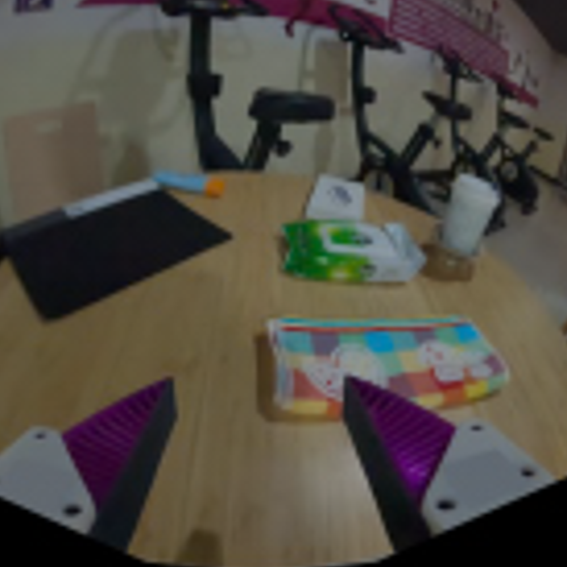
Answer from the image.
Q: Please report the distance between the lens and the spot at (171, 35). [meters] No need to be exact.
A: I'd say 1.53 meters.
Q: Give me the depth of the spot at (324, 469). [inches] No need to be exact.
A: It's roughly 11 inches from the lens.
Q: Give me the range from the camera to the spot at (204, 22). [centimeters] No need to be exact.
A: Its depth is about 127 centimeters.
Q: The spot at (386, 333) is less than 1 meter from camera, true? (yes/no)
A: yes
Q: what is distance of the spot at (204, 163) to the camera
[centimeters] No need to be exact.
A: Maybe 153 centimeters.
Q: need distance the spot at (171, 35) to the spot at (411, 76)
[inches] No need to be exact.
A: About 83 inches apart.
